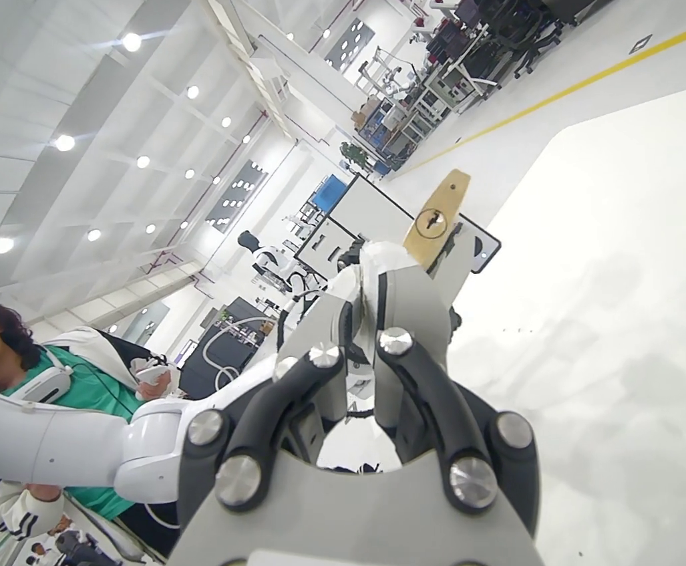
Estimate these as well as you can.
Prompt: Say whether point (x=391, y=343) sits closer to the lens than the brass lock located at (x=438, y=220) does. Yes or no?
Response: Yes

